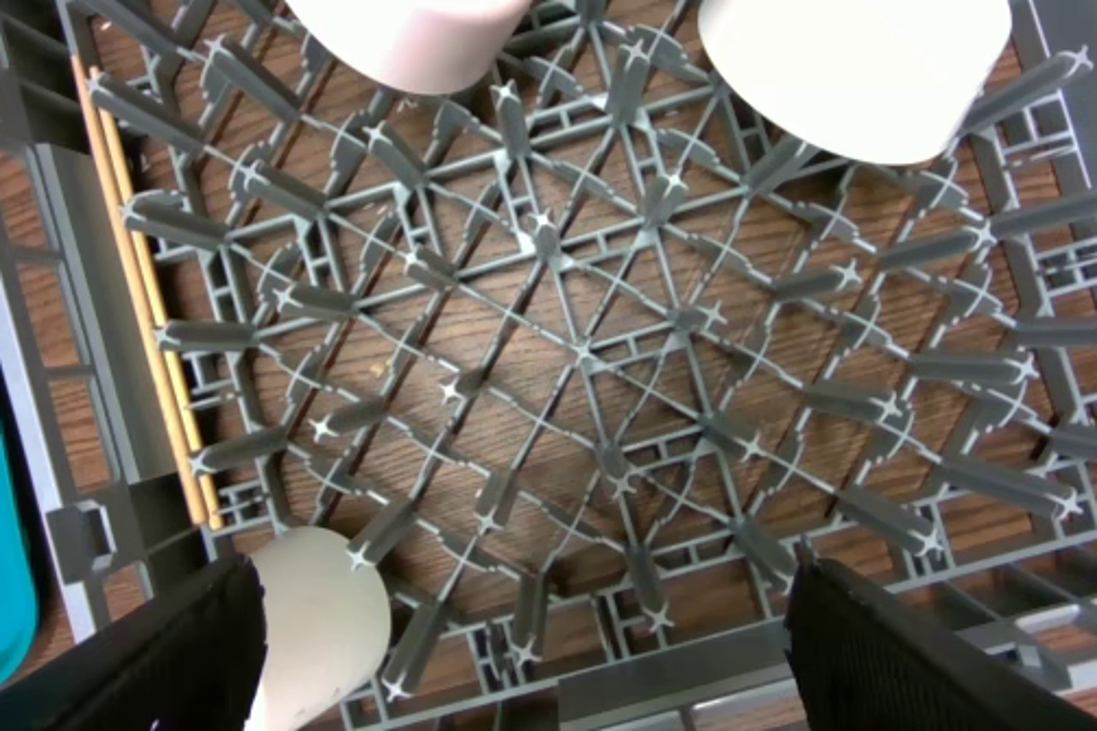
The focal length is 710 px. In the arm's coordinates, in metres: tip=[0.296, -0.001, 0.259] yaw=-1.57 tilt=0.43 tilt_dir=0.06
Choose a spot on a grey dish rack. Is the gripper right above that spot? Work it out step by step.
Grey dish rack: at (1087, 121)
Where the gripper would land: (542, 407)
Error right in the image ≈ 0.251 m
Error up in the image ≈ 0.138 m
Image right, in the arm's axes = (cos(yaw), sin(yaw)) = (cos(-1.57), sin(-1.57)) = (0.001, -1.000)
Image up, in the arm's axes = (-sin(yaw), cos(yaw)) = (1.000, 0.001)
Move = error right × image right + error up × image up = 0.251 × (0.001, -1.000) + 0.138 × (1.000, 0.001) = (0.138, -0.251) m
Goal = tip + move = (0.296, -0.001) + (0.138, -0.251) = (0.434, -0.252) m
Distance to move = √(0.138² + (-0.251)²) = 0.286 m
Lined up (within 0.02 m)? 0.286 ≥ 0.02, so no
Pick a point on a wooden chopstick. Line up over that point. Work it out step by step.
Wooden chopstick: at (107, 175)
Where the gripper would land: (542, 407)
Error right in the image ≈ -0.216 m
Error up in the image ≈ 0.114 m
Image right, in the arm's axes = (cos(yaw), sin(yaw)) = (cos(-1.57), sin(-1.57)) = (0.001, -1.000)
Image up, in the arm's axes = (-sin(yaw), cos(yaw)) = (1.000, 0.001)
Move = error right × image right + error up × image up = -0.216 × (0.001, -1.000) + 0.114 × (1.000, 0.001) = (0.114, 0.216) m
Goal = tip + move = (0.296, -0.001) + (0.114, 0.216) = (0.410, 0.215) m
Distance to move = √(0.114² + 0.216²) = 0.244 m
Lined up to begin with (within 0.02 m)? 0.244 ≥ 0.02, so no
